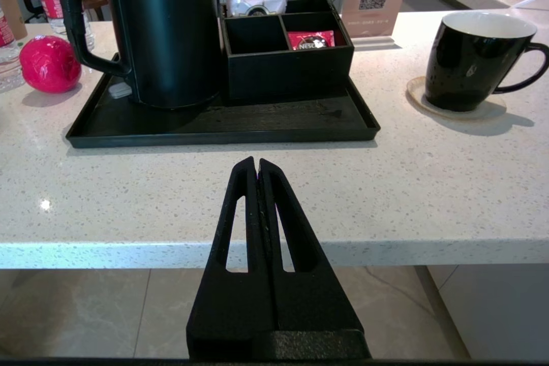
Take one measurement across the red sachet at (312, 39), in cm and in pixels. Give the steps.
Physical size ≈ 6.2 cm
Edges: (290, 40), (334, 39)
Apparent size = sqrt((334 - 290)^2 + (40 - 39)^2) = 44 px
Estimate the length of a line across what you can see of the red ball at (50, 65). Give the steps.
Physical size ≈ 7.7 cm
Edges: (50, 35), (50, 92)
Apparent size = 92 - 35 = 57 px
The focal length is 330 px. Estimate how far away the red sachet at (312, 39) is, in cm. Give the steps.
Distance = focal length * physical size / apparent size = 330 * 6.2 / 44 = 46.5 cm
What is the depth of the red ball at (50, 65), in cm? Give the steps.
Distance = focal length * physical size / apparent size = 330 * 7.7 / 57 = 44.6 cm
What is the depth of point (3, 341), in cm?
107.8
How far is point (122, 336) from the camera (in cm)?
107.0
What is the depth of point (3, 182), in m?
0.352
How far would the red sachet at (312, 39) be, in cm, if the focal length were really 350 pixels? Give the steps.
Distance = focal length * physical size / apparent size = 350 * 6.2 / 44 = 49.3 cm
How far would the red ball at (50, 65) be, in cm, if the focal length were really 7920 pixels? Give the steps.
Distance = focal length * physical size / apparent size = 7920 * 7.7 / 57 = 1069.9 cm
